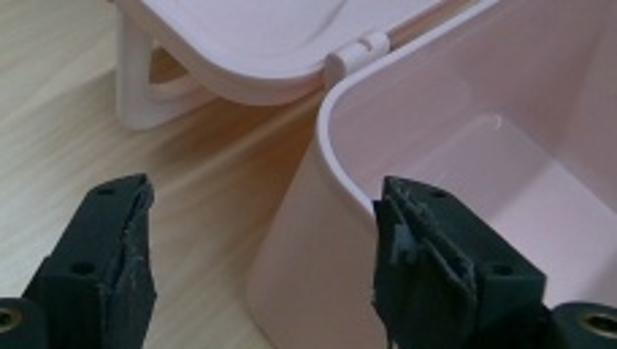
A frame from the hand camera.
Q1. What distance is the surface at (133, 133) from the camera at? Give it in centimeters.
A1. ~29.0 cm

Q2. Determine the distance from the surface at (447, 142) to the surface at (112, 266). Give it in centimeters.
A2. ~29.0 cm

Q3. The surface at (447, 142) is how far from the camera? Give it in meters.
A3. ~0.344 m

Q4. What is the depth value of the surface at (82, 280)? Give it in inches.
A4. ~2.8 in

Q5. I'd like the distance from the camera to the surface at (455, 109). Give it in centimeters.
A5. ~31.7 cm

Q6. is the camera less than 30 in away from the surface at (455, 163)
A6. yep

